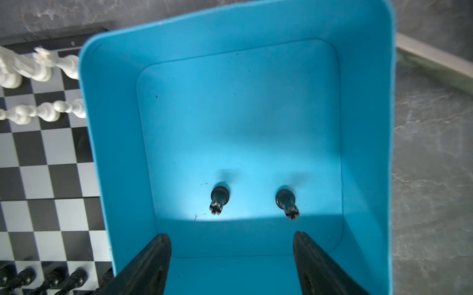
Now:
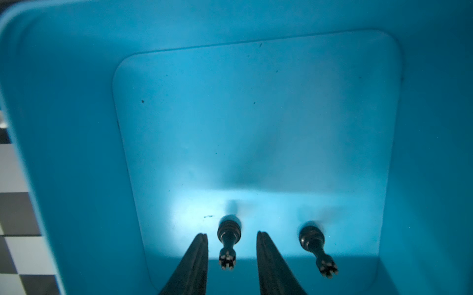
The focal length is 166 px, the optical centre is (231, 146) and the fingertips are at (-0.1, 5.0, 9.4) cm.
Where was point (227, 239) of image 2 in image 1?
[216, 194]
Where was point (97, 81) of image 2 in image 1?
[127, 83]
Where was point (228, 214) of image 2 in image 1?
[219, 181]
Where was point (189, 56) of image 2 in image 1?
[189, 64]
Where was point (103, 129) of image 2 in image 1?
[129, 115]
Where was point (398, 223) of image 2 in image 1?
[349, 181]
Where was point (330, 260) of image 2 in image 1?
[293, 205]
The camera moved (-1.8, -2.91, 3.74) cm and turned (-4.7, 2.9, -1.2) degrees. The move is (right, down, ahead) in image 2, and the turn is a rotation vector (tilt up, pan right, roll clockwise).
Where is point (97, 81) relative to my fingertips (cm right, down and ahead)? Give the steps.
Match in image 1: (127, 83)
Lens distortion: small
With the camera's turn undone = (127, 83) rotated by (4.7, -2.9, 1.2) degrees = (112, 62)
Disparity in y = 62 - 81 = -19 px
Pixels from centre = 62 - 146 = -84 px
Depth = (focal length * move down - pixels from centre * move ahead) / disparity = (166 * (-2.91) - (-84) * 3.74) / (-19) = (-483.06 - (-314.16)) / (-19) = -168.9 / (-19) = 8.9 cm
Right of the camera ≈ -7.2 cm
Down from the camera ≈ -3.2 cm
Offset = (right, down, depth) - fingertips = (-7.2, -3.2, 8.9) - (-0.1, 5.0, 9.4) = (-7.1, -8.2, -0.5) cm
Between the fingers? no
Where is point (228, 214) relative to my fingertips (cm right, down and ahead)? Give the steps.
Match in image 1: (219, 181)
Lens distortion: small
With the camera's turn undone = (219, 181) rotated by (4.7, -2.9, 1.2) degrees = (210, 167)
Disparity in y = 167 - 214 = -47 px
Pixels from centre = 167 - 146 = 21 px
Depth = (focal length * move down - pixels from centre * move ahead) / disparity = (166 * (-2.91) - 21 * 3.74) / (-47) = (-483.06 - 78.54) / (-47) = -561.6 / (-47) = 11.9 cm
Right of the camera ≈ -0.2 cm
Down from the camera ≈ 4.7 cm
Offset = (right, down, depth) - fingertips = (-0.2, 4.7, 11.9) - (-0.1, 5.0, 9.4) = (-0.1, -0.3, 2.5) cm
Between the fingers? no
